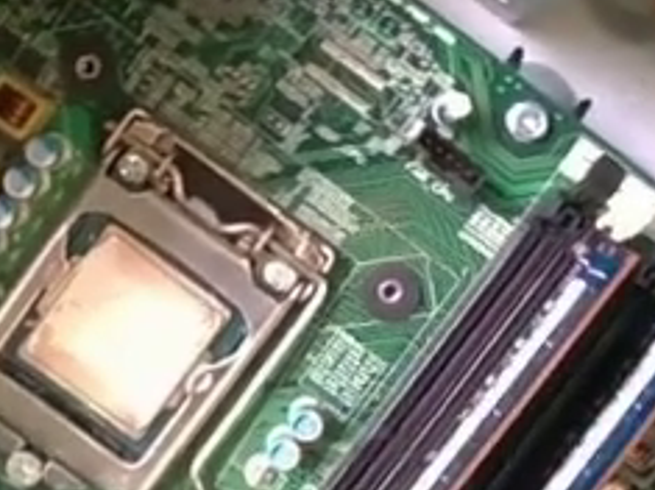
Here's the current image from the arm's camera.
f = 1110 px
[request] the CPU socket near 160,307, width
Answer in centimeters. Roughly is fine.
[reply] 5 centimeters
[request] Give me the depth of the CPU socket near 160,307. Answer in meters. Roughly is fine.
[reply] 0.22 meters
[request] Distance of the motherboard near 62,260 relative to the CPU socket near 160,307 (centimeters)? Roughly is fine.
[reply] 2 centimeters
